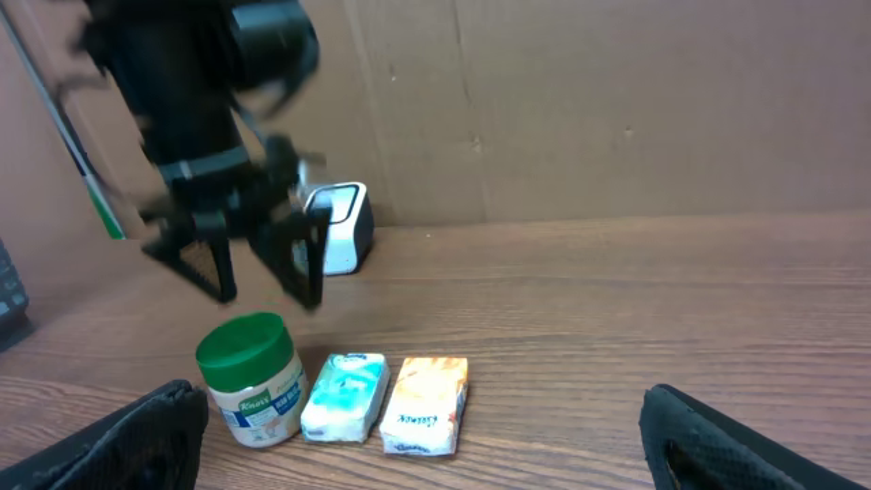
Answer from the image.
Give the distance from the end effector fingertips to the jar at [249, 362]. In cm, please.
25 cm

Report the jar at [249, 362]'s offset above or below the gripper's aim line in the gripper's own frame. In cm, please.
13 cm down

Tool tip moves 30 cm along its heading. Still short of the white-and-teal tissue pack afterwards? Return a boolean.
false

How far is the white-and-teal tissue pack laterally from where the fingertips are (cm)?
7 cm left

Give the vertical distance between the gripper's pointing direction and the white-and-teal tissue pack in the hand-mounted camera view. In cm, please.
18 cm down

